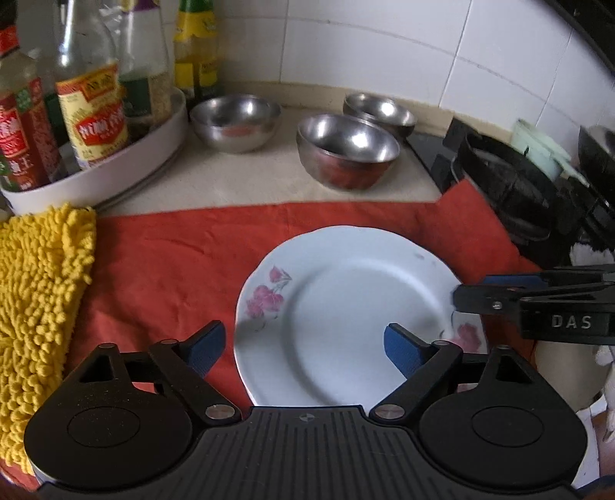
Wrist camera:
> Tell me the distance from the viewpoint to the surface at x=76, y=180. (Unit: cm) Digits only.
20.0
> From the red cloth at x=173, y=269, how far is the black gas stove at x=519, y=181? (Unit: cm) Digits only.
47.9
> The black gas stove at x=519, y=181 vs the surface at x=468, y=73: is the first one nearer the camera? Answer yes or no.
Yes.
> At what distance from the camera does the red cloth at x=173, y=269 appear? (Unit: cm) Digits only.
21.7
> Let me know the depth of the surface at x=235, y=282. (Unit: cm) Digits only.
21.7
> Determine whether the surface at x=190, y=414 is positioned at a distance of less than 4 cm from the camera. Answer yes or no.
No.
